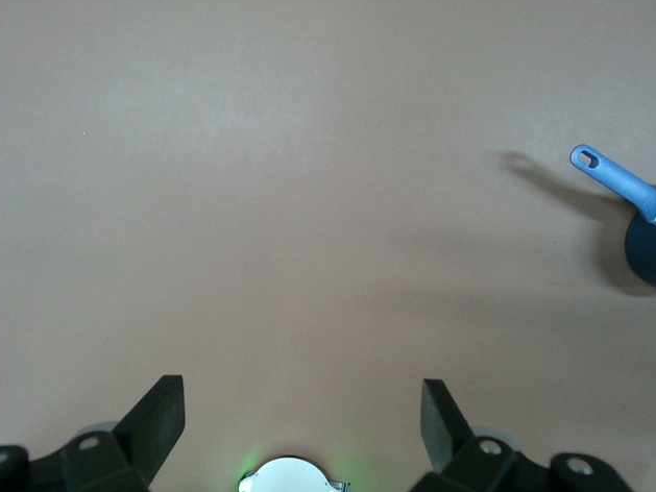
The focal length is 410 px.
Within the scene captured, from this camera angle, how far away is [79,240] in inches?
26.27

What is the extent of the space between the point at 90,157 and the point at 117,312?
25.9 cm

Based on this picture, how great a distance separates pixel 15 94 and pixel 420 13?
0.63 metres

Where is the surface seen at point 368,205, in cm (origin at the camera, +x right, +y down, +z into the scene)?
(6.4, -6.3, 63.7)

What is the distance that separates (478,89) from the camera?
59.8 centimetres

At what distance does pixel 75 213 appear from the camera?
659 millimetres

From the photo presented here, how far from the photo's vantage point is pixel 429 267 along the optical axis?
2.137ft

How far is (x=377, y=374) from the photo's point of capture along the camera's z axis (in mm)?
690

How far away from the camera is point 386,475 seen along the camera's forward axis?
0.73 metres

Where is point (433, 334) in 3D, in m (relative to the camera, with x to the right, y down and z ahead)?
(0.176, 0.147, 0.672)

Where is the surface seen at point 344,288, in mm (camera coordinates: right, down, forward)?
(27, 69, 664)

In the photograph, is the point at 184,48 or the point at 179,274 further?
the point at 179,274

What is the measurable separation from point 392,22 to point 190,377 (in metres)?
0.66

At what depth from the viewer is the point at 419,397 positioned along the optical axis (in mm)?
694

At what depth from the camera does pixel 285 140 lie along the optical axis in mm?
623

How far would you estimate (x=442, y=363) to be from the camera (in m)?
0.68

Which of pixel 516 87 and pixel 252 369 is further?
pixel 252 369

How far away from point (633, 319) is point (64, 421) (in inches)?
39.70

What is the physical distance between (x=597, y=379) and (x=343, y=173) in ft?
1.80

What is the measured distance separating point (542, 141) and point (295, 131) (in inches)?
14.78

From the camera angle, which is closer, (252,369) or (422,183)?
(422,183)
